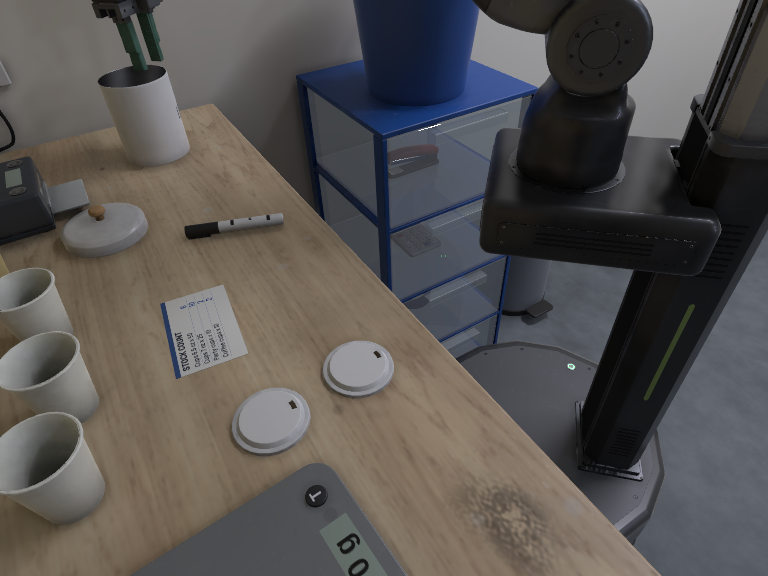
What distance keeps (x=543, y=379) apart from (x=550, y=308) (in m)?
0.537

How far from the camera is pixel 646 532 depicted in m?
1.243

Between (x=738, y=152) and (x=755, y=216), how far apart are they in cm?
10.1

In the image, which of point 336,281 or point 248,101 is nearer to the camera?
point 336,281

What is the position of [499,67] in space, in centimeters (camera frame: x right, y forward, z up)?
(34.0, 150.4, 64.9)

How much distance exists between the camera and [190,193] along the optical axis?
805 mm

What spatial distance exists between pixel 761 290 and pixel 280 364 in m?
1.993

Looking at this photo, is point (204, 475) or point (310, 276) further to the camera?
point (310, 276)

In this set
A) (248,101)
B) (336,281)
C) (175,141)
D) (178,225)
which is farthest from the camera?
(248,101)

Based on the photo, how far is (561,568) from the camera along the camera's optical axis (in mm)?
379

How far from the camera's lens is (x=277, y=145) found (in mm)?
1271

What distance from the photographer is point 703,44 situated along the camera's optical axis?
1.971 metres

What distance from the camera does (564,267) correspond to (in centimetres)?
200.0

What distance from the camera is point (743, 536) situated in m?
1.228

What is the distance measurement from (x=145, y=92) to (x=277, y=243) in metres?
0.351

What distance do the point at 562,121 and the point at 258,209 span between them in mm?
440

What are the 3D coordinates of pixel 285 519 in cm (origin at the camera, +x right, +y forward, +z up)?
(-7.6, 39.6, -17.9)

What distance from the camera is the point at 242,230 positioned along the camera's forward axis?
72.3cm

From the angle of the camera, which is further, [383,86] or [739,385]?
[739,385]

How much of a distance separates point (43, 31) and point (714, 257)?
1162 millimetres

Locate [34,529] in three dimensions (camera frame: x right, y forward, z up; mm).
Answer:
(-284, 415, -196)

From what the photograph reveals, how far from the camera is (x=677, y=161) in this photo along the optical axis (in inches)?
29.59

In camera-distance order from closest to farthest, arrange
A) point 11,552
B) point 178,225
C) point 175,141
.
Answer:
point 11,552 < point 178,225 < point 175,141
